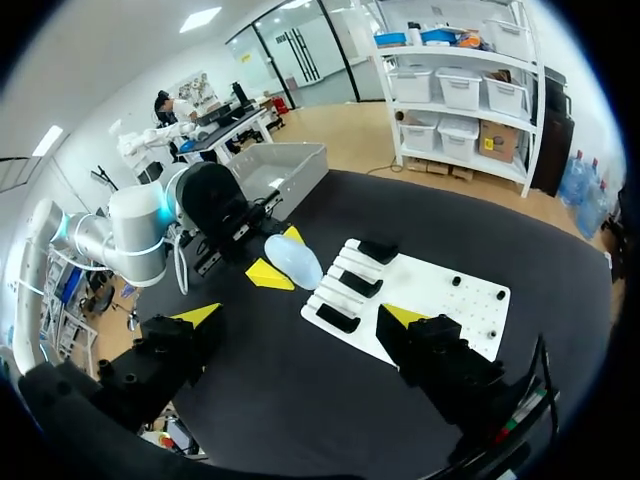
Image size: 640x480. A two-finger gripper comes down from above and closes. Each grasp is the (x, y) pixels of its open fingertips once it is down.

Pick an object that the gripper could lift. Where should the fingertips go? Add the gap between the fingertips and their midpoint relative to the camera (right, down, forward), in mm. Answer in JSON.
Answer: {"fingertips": [[332, 334], [348, 309]], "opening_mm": 42, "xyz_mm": [46, 123, 271]}

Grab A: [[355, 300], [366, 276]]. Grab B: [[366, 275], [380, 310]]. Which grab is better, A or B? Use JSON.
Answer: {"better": "A", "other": "slips"}

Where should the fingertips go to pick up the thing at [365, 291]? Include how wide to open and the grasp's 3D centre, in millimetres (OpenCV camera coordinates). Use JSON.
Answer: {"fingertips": [[354, 300], [368, 276]], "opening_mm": 41, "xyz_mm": [78, 80, 293]}

